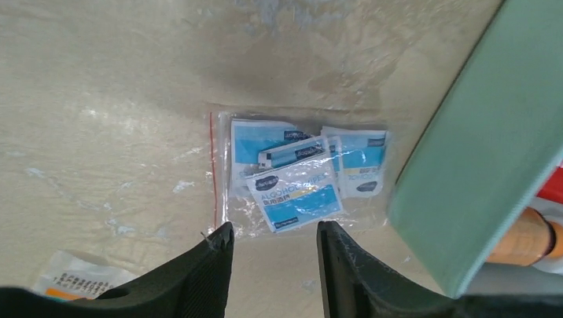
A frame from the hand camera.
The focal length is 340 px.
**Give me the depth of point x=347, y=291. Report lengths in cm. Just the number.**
8.8

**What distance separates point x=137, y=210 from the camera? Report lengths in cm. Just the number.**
20.9

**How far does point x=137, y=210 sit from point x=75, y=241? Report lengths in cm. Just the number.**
4.3

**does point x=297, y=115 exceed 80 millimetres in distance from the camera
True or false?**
True

